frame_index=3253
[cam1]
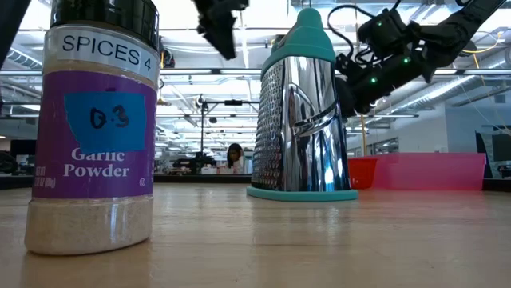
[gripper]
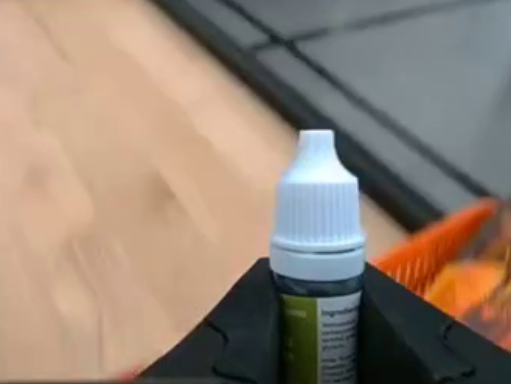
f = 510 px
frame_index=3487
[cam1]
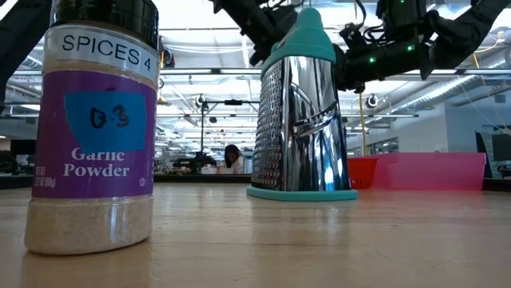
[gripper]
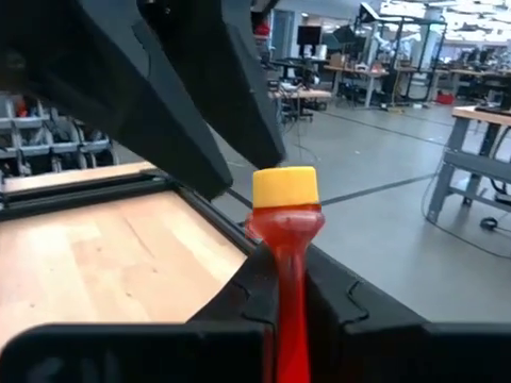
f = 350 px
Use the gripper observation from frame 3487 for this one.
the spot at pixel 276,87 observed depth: 276 centimeters
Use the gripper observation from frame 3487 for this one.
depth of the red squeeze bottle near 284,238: 9 centimeters
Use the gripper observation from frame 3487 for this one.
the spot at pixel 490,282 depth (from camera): 191 centimeters
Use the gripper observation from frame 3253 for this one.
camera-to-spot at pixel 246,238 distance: 31 centimeters
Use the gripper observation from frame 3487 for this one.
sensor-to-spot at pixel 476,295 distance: 180 centimeters
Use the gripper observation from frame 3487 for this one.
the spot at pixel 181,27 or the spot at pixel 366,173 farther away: The spot at pixel 366,173
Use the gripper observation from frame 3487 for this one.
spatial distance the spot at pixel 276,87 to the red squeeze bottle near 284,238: 281 centimeters
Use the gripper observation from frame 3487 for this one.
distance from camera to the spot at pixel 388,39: 579 centimeters
